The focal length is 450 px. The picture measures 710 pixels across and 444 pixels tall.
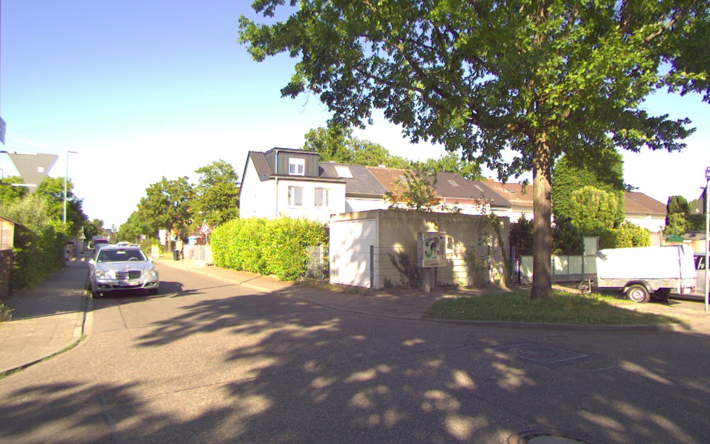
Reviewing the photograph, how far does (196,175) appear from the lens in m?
57.6

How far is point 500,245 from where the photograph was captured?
16836 millimetres

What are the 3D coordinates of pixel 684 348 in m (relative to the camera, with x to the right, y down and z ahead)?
(4.89, 1.81, 6.91)

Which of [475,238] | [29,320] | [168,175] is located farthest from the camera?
[168,175]

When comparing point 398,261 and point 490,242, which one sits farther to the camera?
point 490,242

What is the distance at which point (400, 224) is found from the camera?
47.1ft

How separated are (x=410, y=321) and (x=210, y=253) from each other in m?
24.7

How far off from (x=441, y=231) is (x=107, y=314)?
9326 millimetres

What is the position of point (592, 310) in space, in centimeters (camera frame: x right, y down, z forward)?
(498, 180, 971)

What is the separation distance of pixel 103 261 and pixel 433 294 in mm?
9372

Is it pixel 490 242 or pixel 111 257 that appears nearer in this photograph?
pixel 111 257

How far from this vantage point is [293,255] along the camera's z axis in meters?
17.4

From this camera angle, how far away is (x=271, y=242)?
1917cm

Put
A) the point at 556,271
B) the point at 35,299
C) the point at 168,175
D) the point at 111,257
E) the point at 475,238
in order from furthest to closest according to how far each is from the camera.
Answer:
the point at 168,175 > the point at 556,271 > the point at 475,238 > the point at 111,257 > the point at 35,299

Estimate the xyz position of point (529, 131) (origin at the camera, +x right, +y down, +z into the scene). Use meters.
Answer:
(4.20, -2.08, 11.22)

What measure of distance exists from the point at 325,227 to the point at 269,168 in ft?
60.8

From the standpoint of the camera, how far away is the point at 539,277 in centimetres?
1122

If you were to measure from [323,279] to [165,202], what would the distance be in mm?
55763

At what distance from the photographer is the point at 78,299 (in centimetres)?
1108

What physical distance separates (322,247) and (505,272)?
6883 millimetres

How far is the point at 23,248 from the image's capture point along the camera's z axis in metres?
12.4

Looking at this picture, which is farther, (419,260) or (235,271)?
(235,271)

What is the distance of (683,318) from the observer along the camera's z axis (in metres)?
9.50
